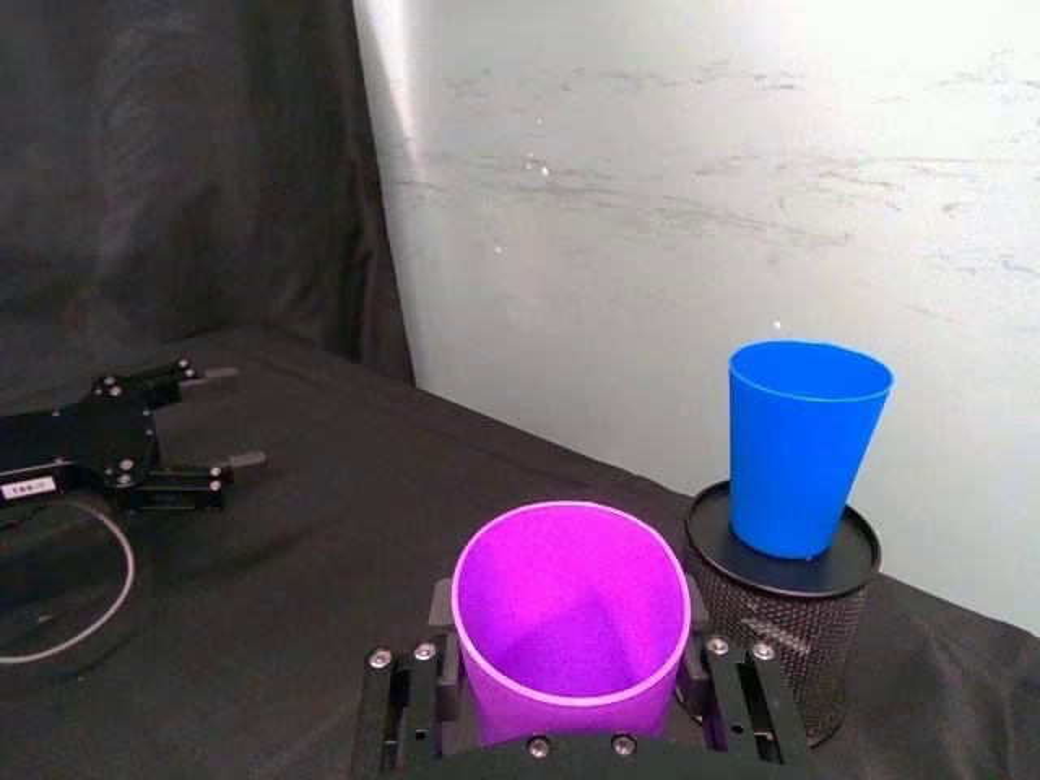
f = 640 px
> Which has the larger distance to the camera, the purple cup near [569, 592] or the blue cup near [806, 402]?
the blue cup
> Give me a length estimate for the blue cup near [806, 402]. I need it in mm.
95 millimeters
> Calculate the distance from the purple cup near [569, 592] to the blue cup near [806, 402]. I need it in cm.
12.9 centimeters
